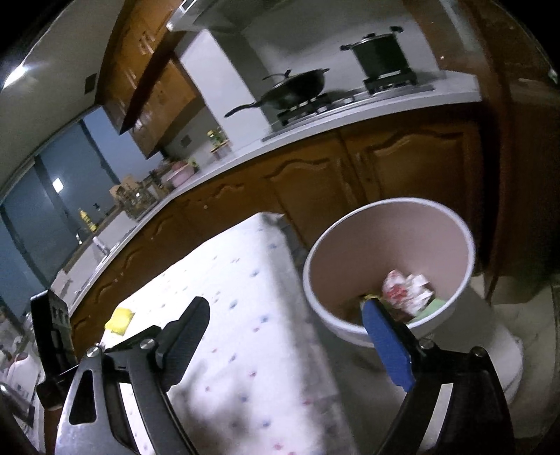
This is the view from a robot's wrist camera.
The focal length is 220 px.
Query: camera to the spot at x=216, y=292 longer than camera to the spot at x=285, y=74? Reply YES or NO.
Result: NO.
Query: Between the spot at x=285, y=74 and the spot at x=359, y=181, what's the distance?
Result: 60.7 cm.
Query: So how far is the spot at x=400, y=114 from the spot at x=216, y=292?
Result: 63.8 cm.
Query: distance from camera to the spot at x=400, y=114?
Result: 46.4 cm.
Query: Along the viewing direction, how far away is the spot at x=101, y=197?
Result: 148.0 cm.
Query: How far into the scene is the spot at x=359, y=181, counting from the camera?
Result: 69.2 cm.
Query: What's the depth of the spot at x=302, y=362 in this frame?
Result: 20.2 cm.
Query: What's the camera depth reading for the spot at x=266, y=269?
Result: 34.4 cm.
